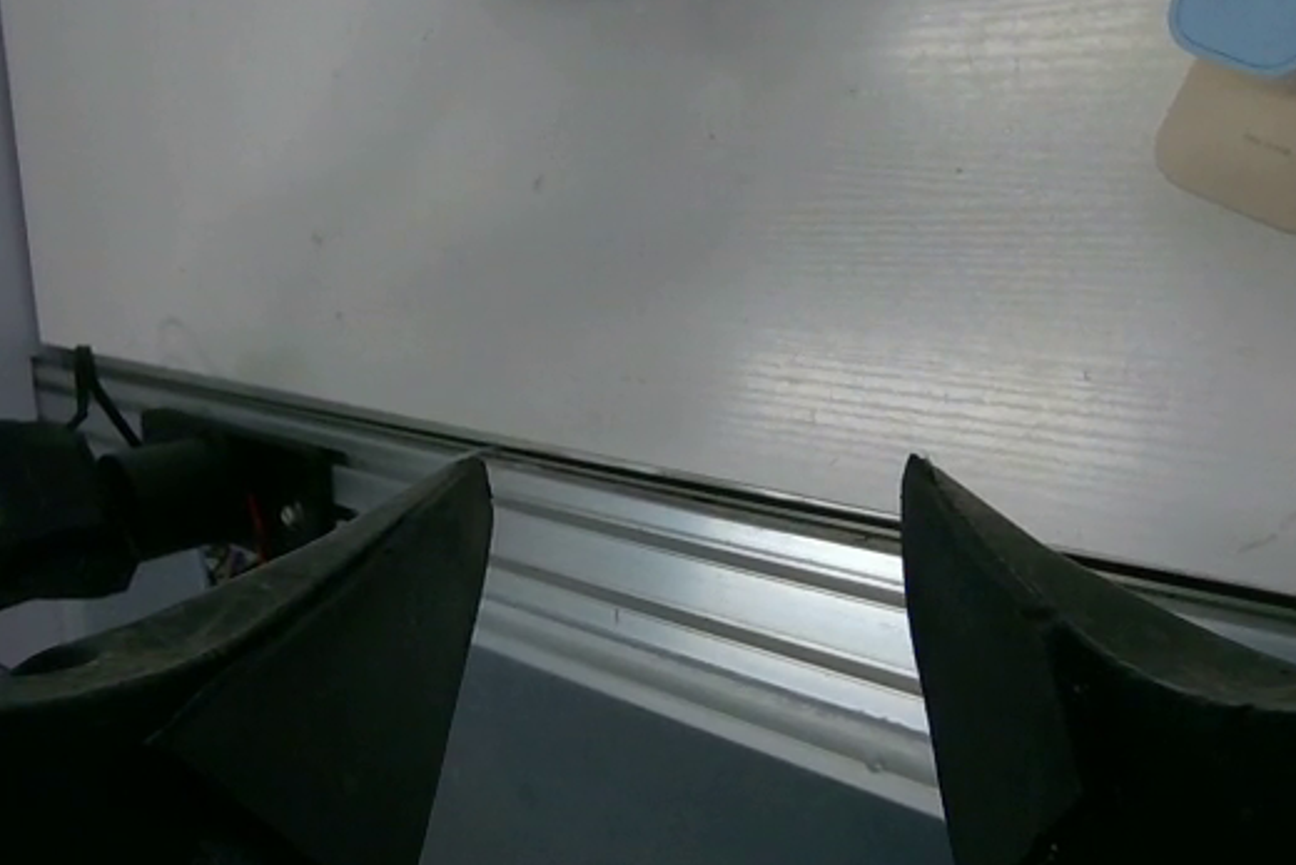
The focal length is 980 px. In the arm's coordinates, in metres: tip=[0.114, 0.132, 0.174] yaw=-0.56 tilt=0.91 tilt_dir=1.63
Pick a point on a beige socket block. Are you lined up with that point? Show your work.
Beige socket block: pixel (1294, 158)
Spot straight below the gripper: (1066, 343)
Error right in the picture ≈ 0.057 m
Error up in the picture ≈ 0.051 m
Picture right, in the arm's axes = (cos(yaw), sin(yaw)) = (cos(-0.56), sin(-0.56)) = (0.847, -0.531)
Picture up, in the arm's axes = (-sin(yaw), cos(yaw)) = (0.531, 0.847)
Move = error right · picture right + error up · picture up = 0.057 · (0.847, -0.531) + 0.051 · (0.531, 0.847) = (0.075, 0.013) m
Target = tip + move = (0.114, 0.132) + (0.075, 0.013) = (0.189, 0.145) m
Length of the move = √(0.075² + 0.013²) = 0.076 m
Lined up (within 0.02 m)? 0.076 ≥ 0.02, so no
